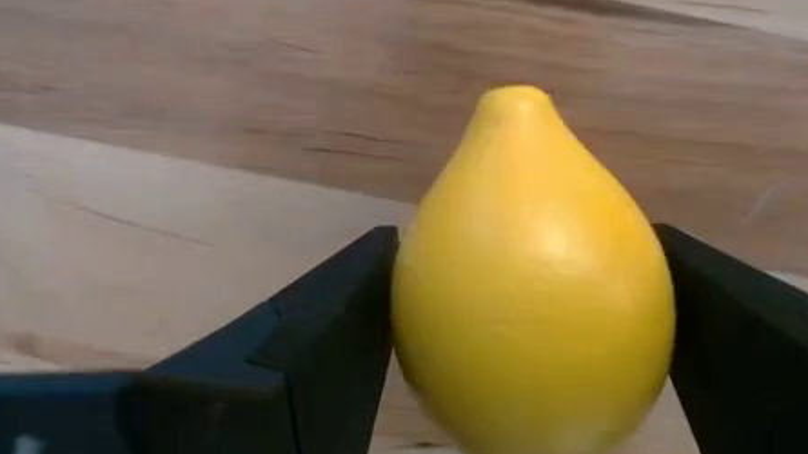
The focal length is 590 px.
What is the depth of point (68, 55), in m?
0.111
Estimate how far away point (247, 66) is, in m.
0.111
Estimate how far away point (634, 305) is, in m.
0.079
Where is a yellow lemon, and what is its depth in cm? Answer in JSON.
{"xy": [536, 302], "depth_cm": 7.6}
